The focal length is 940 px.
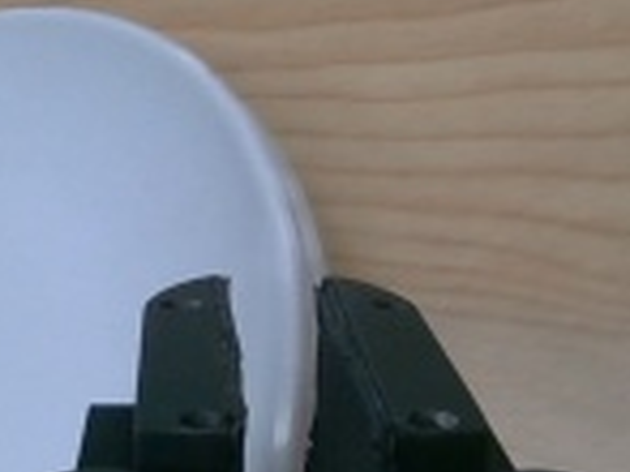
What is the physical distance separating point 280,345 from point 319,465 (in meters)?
0.027

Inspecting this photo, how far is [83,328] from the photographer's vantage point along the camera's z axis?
167 millimetres

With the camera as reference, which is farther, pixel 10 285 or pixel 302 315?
pixel 10 285

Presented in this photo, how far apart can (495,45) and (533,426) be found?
0.253ft

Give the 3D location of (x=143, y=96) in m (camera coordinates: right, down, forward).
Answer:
(-0.033, -0.026, 0.176)

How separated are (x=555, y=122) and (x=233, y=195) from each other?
0.058 meters

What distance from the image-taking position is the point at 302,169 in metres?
0.183

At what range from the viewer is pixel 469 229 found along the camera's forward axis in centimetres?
16.1

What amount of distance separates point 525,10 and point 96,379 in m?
0.105

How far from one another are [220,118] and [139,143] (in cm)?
2.0

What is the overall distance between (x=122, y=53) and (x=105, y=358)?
0.201 feet

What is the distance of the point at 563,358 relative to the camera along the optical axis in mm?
142

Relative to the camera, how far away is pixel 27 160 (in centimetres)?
18.9

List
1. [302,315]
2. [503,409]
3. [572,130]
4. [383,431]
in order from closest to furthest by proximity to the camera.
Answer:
1. [383,431]
2. [302,315]
3. [503,409]
4. [572,130]

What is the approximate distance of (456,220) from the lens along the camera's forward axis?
16.3 centimetres

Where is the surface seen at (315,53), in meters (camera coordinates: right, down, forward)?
(-0.001, -0.038, 0.200)

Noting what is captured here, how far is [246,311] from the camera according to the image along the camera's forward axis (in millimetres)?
131

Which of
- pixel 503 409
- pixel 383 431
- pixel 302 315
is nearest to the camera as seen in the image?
pixel 383 431

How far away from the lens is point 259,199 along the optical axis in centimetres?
14.2

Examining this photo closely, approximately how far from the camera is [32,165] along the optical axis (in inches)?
7.37

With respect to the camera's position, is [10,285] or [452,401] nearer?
[452,401]

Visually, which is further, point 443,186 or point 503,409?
point 443,186

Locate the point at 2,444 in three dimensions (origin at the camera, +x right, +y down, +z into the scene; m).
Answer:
(-0.057, 0.038, 0.162)
